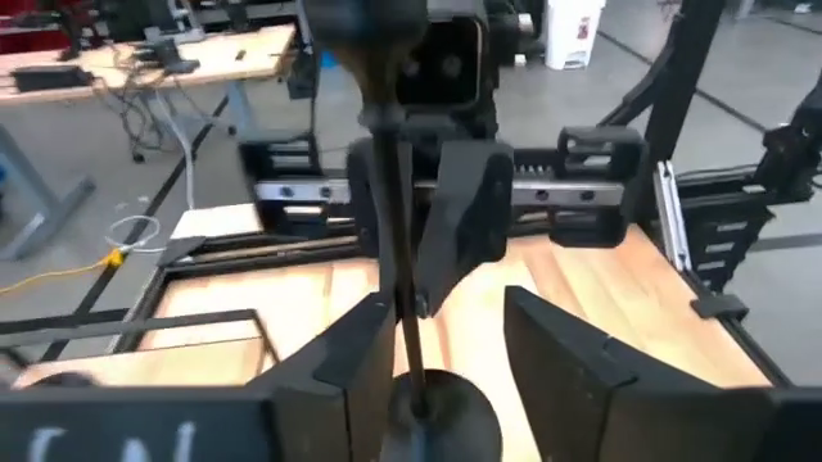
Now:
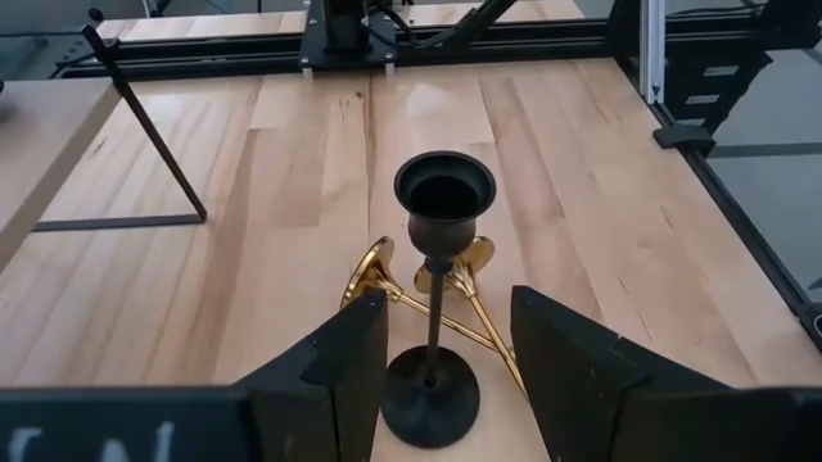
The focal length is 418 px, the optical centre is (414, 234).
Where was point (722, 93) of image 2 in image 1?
[736, 241]
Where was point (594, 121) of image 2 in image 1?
[634, 292]
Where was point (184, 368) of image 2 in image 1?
out of view
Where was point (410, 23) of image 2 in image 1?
hidden
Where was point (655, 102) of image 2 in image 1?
[684, 268]
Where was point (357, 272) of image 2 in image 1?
out of view
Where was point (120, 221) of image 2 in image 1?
hidden
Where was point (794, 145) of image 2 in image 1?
[801, 237]
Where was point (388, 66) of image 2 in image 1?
hidden
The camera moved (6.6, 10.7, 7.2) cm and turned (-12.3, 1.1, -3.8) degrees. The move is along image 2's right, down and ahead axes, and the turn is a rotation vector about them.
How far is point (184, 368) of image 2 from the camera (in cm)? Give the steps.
Same point in image 1: out of view, so can't triangulate
Depth by eye: about 29.9 cm
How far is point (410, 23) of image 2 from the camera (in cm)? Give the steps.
Same point in image 1: hidden, so can't triangulate
Depth by eye: about 61.1 cm
